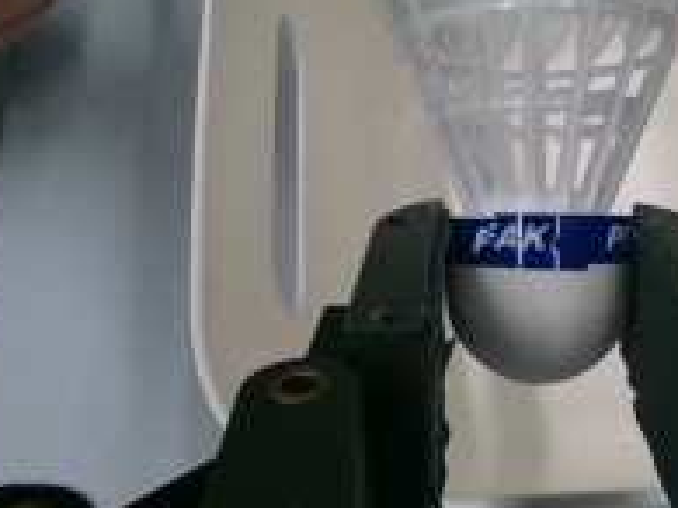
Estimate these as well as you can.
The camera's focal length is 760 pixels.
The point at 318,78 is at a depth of 22.8 cm.
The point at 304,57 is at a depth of 22.1 cm.
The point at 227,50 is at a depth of 16.9 cm.
